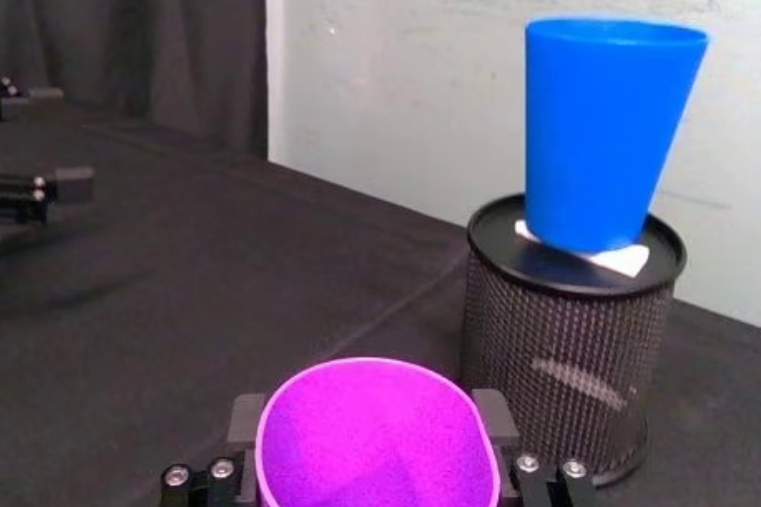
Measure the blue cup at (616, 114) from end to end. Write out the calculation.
Physical span ≈ 9.3 cm
Opposite edges: (616, 20), (616, 248)
Span in the image = 248 - 20 = 228 px
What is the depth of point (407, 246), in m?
0.468
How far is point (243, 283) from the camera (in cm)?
42.4
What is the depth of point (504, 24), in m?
0.736
